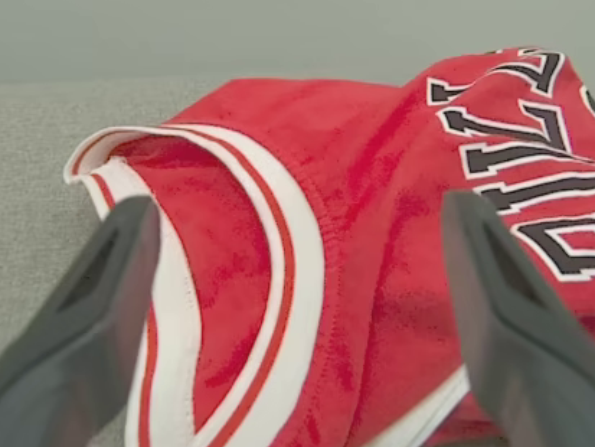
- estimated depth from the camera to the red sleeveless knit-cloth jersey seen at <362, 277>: 242 mm
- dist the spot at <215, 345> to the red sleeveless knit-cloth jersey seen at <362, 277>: 54 mm
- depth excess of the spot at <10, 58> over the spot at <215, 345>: 429 mm
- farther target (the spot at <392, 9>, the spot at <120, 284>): The spot at <392, 9>
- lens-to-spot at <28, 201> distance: 313 mm
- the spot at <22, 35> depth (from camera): 646 mm
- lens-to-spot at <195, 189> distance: 280 mm
